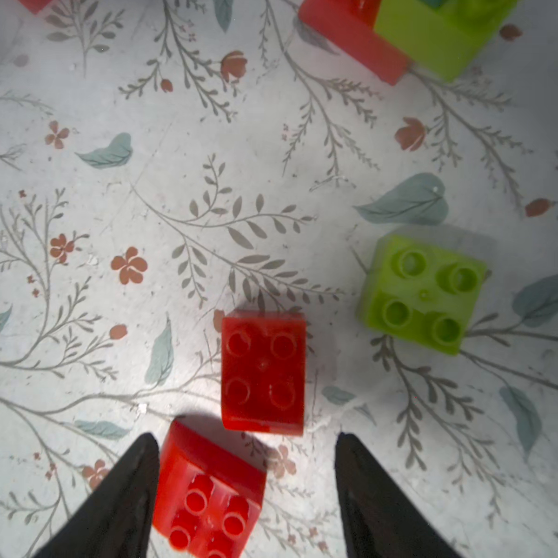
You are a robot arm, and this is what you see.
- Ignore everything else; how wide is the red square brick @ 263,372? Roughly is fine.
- about 3 cm
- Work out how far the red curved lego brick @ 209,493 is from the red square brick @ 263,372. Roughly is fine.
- about 5 cm
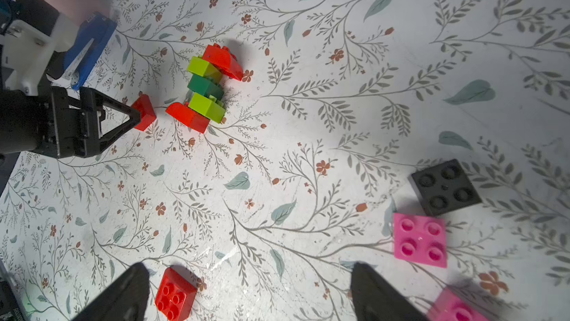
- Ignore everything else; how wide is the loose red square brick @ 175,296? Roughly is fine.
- about 4 cm
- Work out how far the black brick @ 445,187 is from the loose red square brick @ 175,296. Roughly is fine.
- about 27 cm
